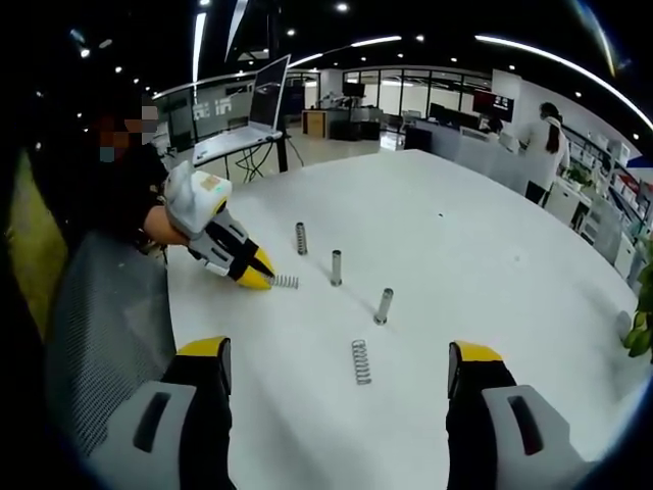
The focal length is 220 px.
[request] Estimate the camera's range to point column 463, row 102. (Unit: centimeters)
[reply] I'd say 409.6 cm.
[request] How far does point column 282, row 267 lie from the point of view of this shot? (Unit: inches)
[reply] It's 13.4 in away.
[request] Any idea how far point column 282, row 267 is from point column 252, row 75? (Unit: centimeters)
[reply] Looks like 669.6 cm.
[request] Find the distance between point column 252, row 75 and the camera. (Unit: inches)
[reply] About 167.9 in from the camera.
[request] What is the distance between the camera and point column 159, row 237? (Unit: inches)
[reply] Point column 159, row 237 sits about 8.7 in away.
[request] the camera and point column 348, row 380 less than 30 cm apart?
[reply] Yep
